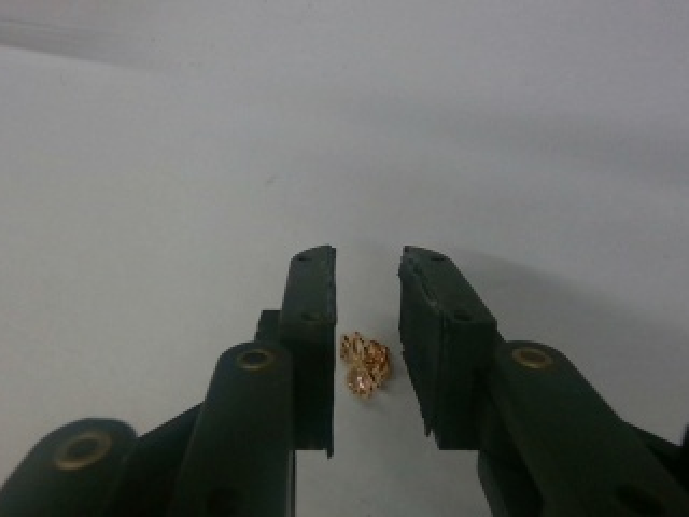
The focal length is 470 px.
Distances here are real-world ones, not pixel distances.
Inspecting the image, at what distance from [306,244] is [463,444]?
0.08 m

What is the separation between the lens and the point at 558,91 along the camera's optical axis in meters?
0.14

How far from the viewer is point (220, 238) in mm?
157

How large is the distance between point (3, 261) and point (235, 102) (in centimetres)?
11.4

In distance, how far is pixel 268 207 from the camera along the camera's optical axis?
0.15 meters

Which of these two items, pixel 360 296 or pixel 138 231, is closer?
pixel 360 296

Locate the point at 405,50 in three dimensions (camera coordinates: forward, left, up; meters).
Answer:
(0.158, -0.020, 0.070)

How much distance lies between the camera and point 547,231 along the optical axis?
0.13 m

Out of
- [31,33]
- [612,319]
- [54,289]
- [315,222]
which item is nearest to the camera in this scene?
[612,319]

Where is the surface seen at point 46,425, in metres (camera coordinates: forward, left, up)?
(0.154, 0.101, -0.057)

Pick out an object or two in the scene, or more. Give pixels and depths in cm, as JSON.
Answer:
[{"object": "small gold trinket", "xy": [367, 362], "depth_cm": 12.7}, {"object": "white tabletop", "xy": [89, 216], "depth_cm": 17.6}]

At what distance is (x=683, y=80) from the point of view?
0.427 feet

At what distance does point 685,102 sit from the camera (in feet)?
0.42

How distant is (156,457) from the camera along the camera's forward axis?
0.06 m

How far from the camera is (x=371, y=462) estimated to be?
4.84 inches

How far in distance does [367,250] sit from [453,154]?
3.9 cm

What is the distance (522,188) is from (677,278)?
43 millimetres

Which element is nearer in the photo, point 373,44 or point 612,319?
point 612,319
